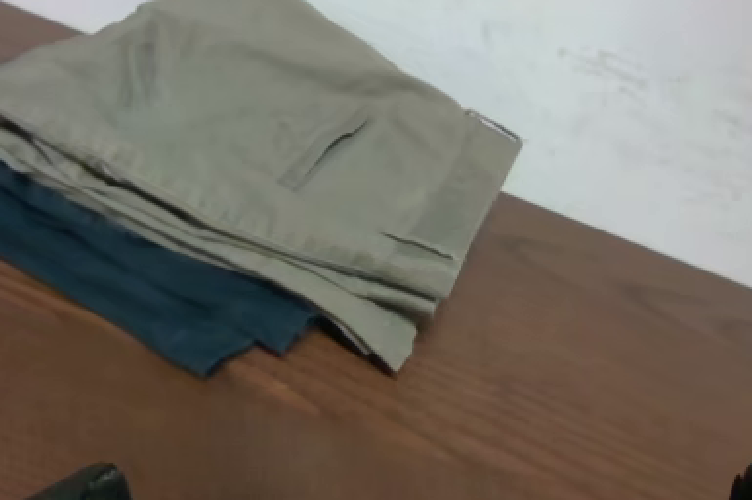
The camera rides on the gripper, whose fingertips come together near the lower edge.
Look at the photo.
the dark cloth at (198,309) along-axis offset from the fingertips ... 20.5 centimetres.
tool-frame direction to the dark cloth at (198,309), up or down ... Down.
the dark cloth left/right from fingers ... Left by 11.8 centimetres.
